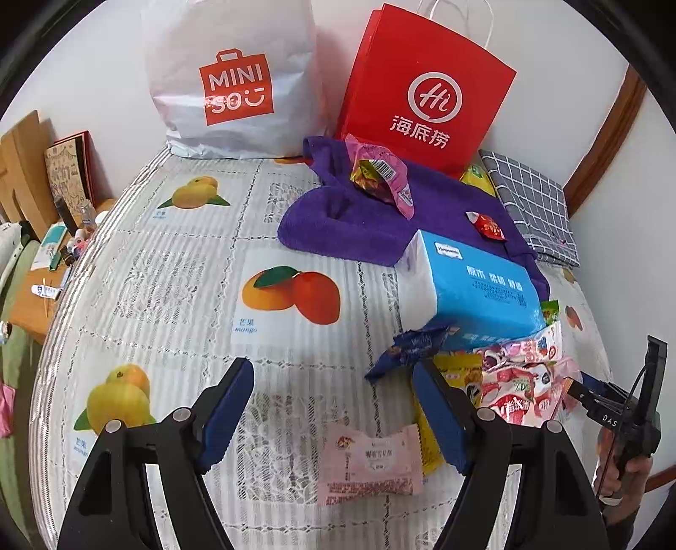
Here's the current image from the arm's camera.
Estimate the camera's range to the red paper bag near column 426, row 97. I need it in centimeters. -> around 27.4 centimeters
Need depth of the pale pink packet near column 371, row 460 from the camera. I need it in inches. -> around 5.3 inches
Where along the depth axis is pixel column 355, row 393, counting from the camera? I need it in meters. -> around 0.181 meters
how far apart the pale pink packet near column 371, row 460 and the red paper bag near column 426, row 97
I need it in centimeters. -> around 42.0 centimeters
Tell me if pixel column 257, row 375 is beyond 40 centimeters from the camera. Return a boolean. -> false
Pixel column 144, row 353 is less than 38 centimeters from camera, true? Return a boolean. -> true
